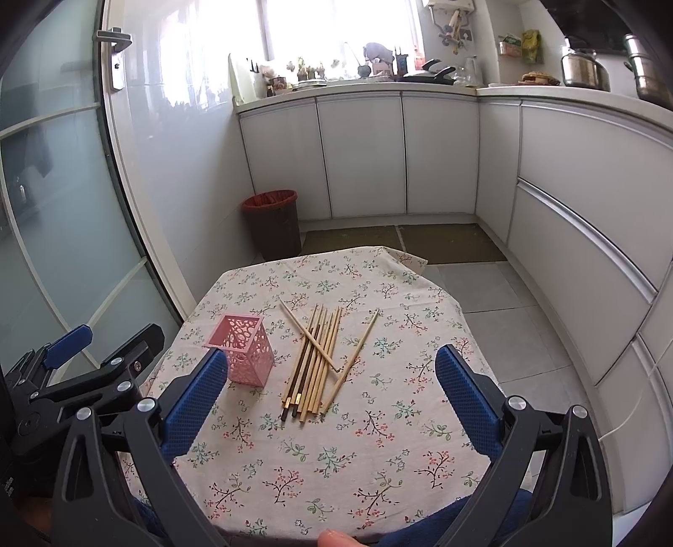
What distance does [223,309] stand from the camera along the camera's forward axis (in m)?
0.585

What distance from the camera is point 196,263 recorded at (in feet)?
2.693

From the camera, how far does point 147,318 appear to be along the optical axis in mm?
463

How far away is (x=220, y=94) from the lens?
870mm

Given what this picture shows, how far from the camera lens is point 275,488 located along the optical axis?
0.256m

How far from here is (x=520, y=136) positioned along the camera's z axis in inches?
26.42

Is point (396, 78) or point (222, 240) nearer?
point (222, 240)

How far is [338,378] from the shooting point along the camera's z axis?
40.1cm

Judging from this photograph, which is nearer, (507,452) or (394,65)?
(507,452)

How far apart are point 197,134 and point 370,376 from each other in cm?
97.4

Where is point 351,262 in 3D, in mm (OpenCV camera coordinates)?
(49, -42, 656)

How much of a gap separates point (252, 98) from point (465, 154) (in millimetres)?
1188

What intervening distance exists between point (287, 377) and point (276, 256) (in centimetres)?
88.7

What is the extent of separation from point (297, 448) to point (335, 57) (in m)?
2.004

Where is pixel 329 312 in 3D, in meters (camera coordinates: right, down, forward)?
(-0.005, 0.070, 0.535)

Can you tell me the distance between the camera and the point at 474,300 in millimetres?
853

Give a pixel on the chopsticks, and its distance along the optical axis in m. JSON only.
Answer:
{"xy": [314, 361], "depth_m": 0.432}

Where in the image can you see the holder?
[243,350]

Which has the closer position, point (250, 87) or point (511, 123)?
point (511, 123)
